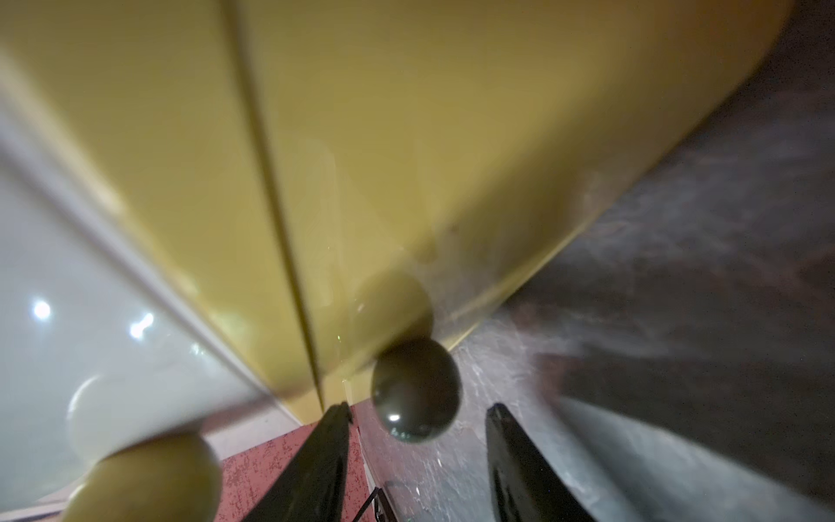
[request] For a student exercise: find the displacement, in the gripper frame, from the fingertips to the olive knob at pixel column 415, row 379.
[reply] Right by 0 mm, then up by 22 mm, then back by 4 mm.
